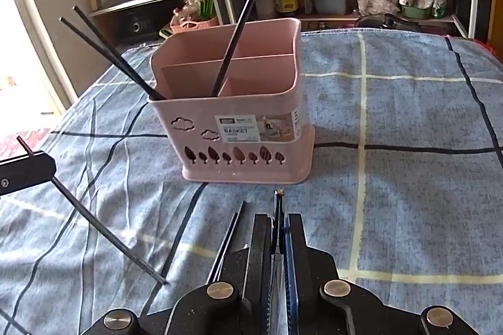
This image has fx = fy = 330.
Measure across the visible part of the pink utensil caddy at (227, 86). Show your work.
Physical span: about 17.0 cm
Endpoints: (220, 26), (240, 182)
Span in pixels = sqrt((240 - 220)^2 + (182 - 26)^2) = 157 px
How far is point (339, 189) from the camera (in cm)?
31.6
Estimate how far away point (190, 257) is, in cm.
28.7
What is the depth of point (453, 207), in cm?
27.4
